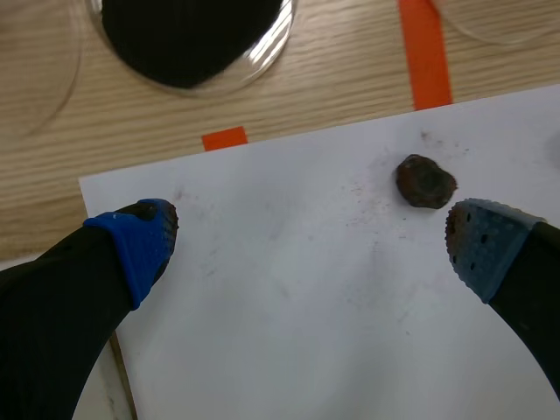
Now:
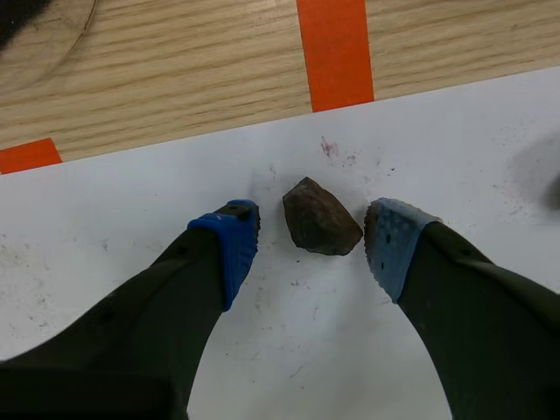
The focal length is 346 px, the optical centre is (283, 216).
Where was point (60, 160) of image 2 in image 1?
[247, 141]
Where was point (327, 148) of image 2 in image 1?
[423, 135]
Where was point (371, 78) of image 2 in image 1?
[450, 89]
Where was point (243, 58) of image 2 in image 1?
[372, 77]
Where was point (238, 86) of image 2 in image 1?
[368, 94]
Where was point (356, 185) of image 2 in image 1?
[444, 160]
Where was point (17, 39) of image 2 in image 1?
[236, 63]
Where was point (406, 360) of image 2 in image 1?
hidden
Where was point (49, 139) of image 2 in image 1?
[241, 127]
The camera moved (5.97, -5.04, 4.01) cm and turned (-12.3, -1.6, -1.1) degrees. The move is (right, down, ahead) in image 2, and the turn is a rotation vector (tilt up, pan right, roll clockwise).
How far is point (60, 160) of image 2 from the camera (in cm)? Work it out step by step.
In image 1: (247, 141)
Lens distortion: small
With the camera's turn undone = (247, 141) rotated by (12.3, 1.6, 1.1) degrees = (257, 58)
Shift in x = 257 − 60 = 197 px
Pixels from centre = 257 − 283 = -26 px
Depth = (focal length × move right − pixels from centre × move ahead) ÷ shift = (346 × 5.97 − (-26) × 4.01) ÷ 197 = (2065.62 − (-104.26)) ÷ 197 = 2169.88 ÷ 197 = 11.0 cm
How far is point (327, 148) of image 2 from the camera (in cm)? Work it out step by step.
In image 1: (423, 135)
Lens distortion: small
With the camera's turn undone = (423, 135) rotated by (12.3, 1.6, 1.1) degrees = (448, 53)
Shift in x = 448 − 327 = 121 px
Pixels from centre = 448 − 283 = 165 px
Depth = (focal length × move right − pixels from centre × move ahead) ÷ shift = (346 × 5.97 − 165 × 4.01) ÷ 121 = (2065.62 − 661.65) ÷ 121 = 1403.97 ÷ 121 = 11.6 cm
